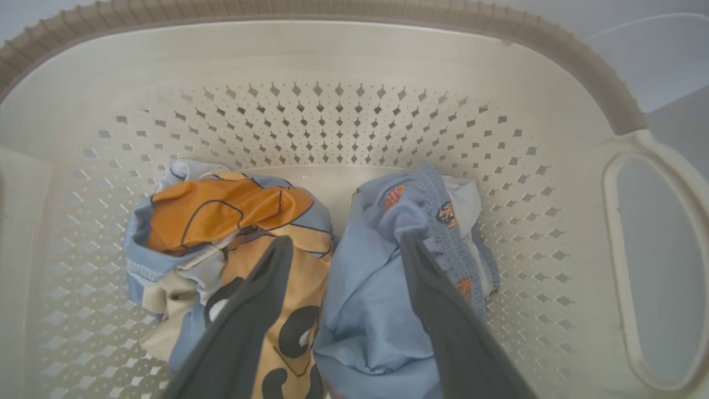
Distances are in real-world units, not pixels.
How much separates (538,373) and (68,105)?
0.275 meters

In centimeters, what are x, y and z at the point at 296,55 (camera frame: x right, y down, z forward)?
(-2.6, -6.6, 13.0)

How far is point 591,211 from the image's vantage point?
121 mm

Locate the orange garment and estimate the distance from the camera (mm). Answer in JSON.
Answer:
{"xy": [222, 214], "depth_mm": 179}

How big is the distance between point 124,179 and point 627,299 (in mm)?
264

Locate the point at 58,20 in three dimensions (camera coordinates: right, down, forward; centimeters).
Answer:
(-12.0, -7.2, 10.4)

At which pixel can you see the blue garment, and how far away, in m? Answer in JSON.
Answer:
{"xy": [365, 277], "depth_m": 0.151}

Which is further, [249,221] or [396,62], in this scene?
[249,221]

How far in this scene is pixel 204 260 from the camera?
0.558ft

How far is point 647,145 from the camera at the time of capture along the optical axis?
0.100m

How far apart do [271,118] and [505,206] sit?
0.151 m

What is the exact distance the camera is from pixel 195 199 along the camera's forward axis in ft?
0.593

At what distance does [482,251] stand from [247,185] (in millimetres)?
169

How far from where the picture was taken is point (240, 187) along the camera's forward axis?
0.195 meters

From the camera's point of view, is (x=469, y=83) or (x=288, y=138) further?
(x=288, y=138)

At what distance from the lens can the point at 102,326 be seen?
161mm

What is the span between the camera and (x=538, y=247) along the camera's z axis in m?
0.149

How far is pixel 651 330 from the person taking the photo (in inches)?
9.28

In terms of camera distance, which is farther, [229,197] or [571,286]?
[229,197]
